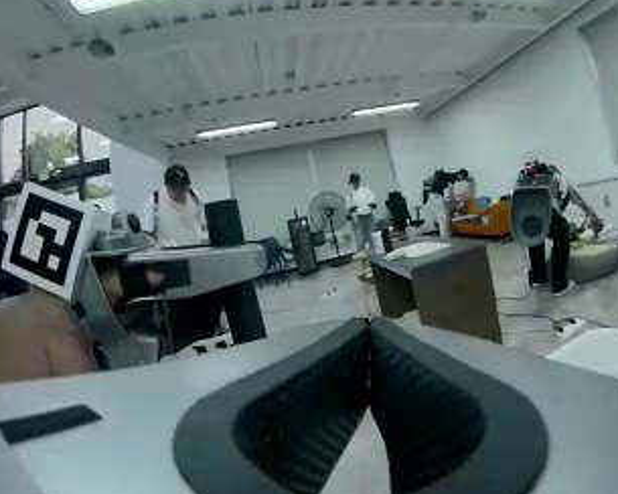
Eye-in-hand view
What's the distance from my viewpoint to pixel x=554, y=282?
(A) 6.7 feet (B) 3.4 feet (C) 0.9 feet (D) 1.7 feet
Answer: (A) 6.7 feet
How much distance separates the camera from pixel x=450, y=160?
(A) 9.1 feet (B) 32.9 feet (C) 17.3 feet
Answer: (C) 17.3 feet
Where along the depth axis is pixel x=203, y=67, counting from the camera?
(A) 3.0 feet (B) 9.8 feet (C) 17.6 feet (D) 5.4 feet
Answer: (B) 9.8 feet
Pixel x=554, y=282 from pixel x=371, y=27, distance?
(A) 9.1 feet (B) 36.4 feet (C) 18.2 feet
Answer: (A) 9.1 feet
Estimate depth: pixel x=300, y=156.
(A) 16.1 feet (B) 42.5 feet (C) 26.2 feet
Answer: (A) 16.1 feet
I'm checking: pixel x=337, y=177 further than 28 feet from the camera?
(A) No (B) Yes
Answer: (A) No
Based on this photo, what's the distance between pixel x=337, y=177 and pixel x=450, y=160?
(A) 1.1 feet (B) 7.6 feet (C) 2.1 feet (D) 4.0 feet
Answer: (B) 7.6 feet
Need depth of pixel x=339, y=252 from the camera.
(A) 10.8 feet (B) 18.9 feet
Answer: (B) 18.9 feet
